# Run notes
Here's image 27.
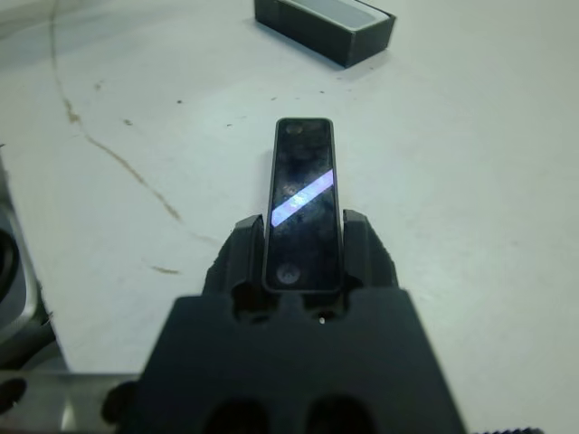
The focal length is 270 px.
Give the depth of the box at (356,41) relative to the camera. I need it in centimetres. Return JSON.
{"value_cm": 17.6}

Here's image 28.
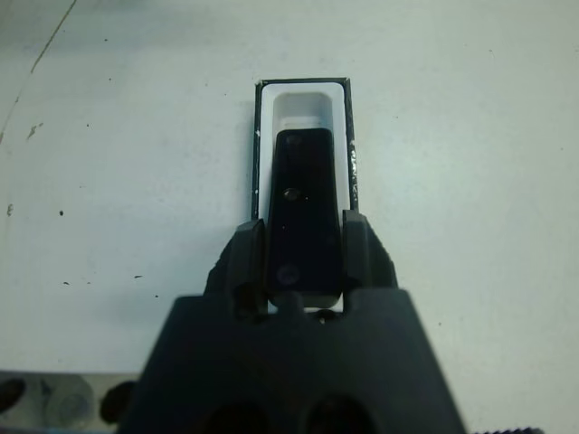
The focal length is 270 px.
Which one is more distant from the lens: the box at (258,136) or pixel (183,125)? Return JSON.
{"value": "pixel (183,125)"}

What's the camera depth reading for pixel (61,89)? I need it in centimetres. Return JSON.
{"value_cm": 16.9}

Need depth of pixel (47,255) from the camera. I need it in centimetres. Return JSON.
{"value_cm": 14.2}

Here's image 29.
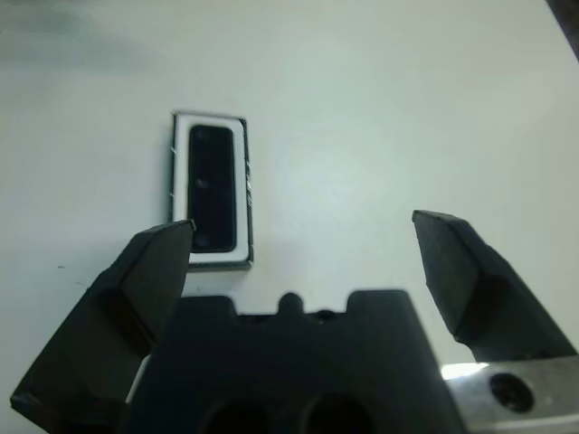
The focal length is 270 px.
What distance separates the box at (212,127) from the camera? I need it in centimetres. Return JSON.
{"value_cm": 19.2}

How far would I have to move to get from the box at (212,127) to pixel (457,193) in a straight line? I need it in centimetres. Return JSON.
{"value_cm": 23.5}

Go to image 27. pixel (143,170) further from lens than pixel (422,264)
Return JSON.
{"value": true}

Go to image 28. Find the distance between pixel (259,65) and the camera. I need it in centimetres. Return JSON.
{"value_cm": 17.8}

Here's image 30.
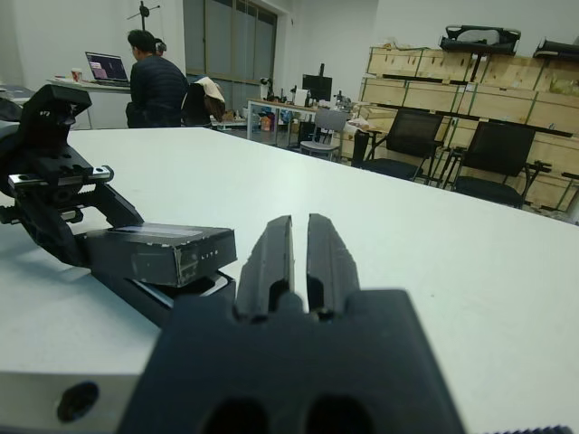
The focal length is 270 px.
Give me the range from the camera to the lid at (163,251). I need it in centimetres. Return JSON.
{"value_cm": 16.1}

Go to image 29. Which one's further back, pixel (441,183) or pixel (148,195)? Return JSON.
{"value": "pixel (441,183)"}

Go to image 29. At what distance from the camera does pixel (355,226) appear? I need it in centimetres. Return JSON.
{"value_cm": 22.4}

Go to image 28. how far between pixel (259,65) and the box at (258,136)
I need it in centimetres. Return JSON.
{"value_cm": 7.3}

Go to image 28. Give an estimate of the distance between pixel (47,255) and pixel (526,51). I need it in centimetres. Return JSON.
{"value_cm": 33.0}

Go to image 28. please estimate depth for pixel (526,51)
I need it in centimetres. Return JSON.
{"value_cm": 18.3}

